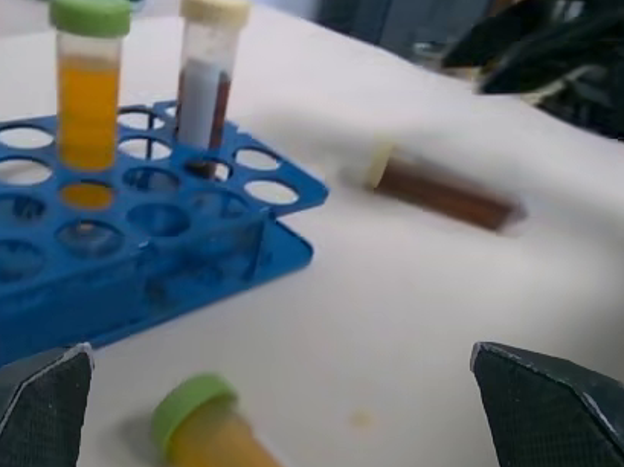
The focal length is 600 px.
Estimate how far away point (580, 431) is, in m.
0.072
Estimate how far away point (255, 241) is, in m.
0.300
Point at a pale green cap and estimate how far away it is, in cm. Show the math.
Position in the image: (202, 389)
Opposite edges: (153, 436), (223, 379)
Apparent span = √((223 - 153)² + (436 - 379)²) = 90 px
True span ≈ 3.1 cm
Depth = focal length · true span / apparent span = 600 · 3.1 / 90 = 20.7 cm
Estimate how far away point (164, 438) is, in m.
0.202
